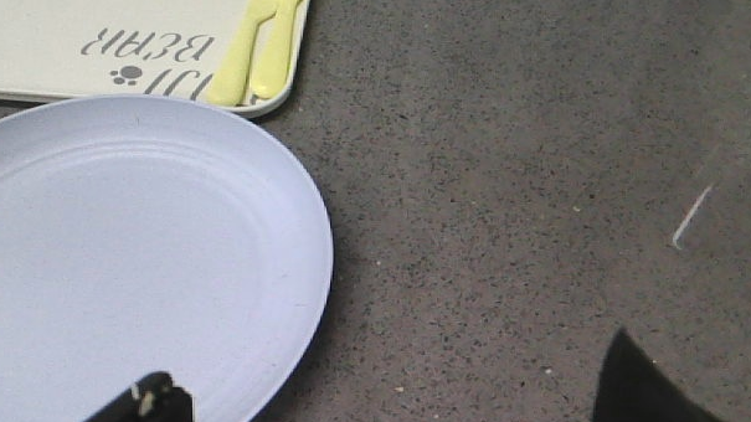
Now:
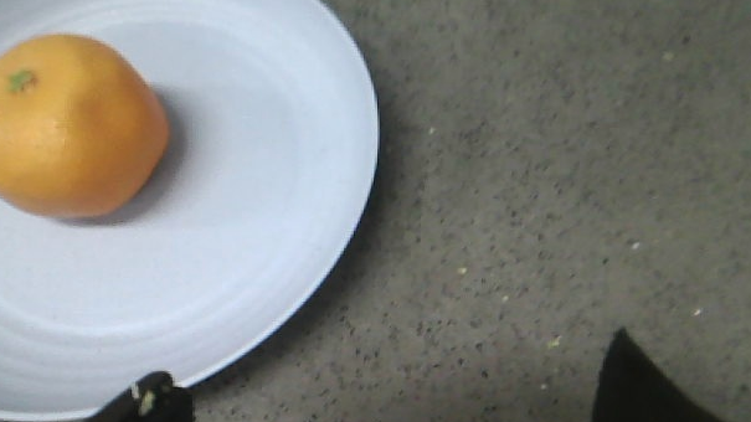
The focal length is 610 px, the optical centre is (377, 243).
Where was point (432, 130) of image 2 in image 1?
[379, 263]
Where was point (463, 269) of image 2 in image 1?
[401, 388]
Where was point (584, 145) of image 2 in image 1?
[506, 282]
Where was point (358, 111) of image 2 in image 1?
[314, 245]
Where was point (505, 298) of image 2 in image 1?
[436, 416]
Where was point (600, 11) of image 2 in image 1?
[522, 169]
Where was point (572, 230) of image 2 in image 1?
[495, 356]
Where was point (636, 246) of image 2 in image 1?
[548, 371]
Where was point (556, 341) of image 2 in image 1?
out of view
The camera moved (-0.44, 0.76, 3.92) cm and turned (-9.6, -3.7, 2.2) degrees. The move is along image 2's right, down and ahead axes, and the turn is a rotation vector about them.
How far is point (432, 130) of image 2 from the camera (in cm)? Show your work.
Match in image 1: (379, 263)
Lens distortion: small
Without the rotation = (379, 263) rotated by (9.6, 3.7, -2.2) degrees = (418, 159)
Parallax in y = 159 - 130 = 29 px
Pixels from centre = 159 - 243 = -84 px
Depth = (focal length × move down - pixels from centre × move ahead) / parallax = (610 × 0.76 - (-84) × 3.92) / 29 = (463.6 - (-329.28)) / 29 = 792.88 / 29 = 27.3 cm
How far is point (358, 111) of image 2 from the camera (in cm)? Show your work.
Match in image 1: (314, 245)
Lens distortion: small
Without the rotation = (314, 245) rotated by (9.6, 3.7, -2.2) degrees = (351, 144)
Parallax in y = 144 - 111 = 33 px
Pixels from centre = 144 - 243 = -99 px
Depth = (focal length × move down - pixels from centre × move ahead) / parallax = (610 × 0.76 - (-99) × 3.92) / 33 = (463.6 - (-388.08)) / 33 = 851.68 / 33 = 25.8 cm
